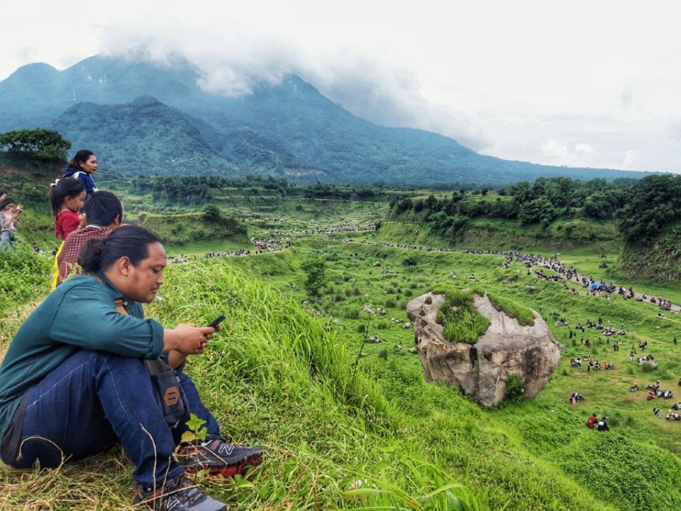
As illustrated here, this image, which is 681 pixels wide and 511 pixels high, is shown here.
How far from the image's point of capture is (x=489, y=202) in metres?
55.3

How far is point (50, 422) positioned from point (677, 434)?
18395mm

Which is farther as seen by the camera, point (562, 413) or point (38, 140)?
point (38, 140)

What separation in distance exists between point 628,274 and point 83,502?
4329cm

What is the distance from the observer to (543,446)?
427 inches

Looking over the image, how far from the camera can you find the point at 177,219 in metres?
49.8

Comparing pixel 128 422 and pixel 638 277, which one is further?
pixel 638 277

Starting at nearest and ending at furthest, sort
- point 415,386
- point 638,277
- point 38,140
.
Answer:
point 415,386, point 638,277, point 38,140

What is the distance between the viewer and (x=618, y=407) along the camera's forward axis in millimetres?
15945

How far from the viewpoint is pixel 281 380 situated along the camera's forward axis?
10.5ft

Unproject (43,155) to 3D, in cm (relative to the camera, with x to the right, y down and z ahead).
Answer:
(-3171, -1069, 4206)

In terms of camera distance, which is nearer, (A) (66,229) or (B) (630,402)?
(A) (66,229)

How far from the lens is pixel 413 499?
193 centimetres

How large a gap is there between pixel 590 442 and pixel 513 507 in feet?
24.6

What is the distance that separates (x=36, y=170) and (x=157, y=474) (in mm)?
52328

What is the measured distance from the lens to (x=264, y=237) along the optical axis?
5775 centimetres

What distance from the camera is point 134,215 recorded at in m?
56.9

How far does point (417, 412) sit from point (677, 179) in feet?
128

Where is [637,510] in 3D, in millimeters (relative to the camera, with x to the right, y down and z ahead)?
(6491, 5561, 8609)

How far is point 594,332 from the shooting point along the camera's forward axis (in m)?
25.2

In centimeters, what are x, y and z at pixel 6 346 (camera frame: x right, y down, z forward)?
(-314, 85, 370)

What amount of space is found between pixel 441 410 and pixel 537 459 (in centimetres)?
220

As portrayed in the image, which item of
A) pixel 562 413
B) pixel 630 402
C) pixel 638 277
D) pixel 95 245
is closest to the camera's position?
pixel 95 245
